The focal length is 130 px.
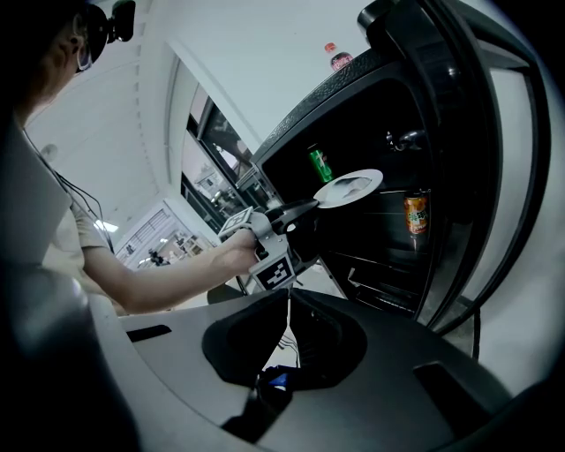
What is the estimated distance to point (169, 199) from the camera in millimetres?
3178

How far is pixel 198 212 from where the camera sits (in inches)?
128.05

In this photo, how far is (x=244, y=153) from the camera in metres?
1.210

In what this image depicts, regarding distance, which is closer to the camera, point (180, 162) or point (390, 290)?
point (390, 290)

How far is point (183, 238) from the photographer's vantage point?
12.741ft

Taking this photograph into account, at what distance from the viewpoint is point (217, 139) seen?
3.979 feet

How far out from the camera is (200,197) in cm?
261.9

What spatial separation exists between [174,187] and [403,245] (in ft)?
14.785

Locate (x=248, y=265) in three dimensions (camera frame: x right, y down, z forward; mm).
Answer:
(-59, 60, 187)

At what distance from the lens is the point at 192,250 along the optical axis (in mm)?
4007

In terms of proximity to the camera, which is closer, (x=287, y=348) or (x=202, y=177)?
(x=287, y=348)

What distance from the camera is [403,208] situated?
0.352 metres

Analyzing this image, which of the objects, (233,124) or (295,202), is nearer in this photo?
(295,202)

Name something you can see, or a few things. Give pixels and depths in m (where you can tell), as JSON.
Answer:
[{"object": "orange can", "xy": [417, 215]}, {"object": "fridge", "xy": [375, 225], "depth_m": 0.486}]

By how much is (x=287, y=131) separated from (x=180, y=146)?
7.647ft

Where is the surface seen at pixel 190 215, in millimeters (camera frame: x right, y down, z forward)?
(-2729, -252, 3215)

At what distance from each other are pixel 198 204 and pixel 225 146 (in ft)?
7.083

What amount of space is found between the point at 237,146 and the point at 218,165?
0.418 metres
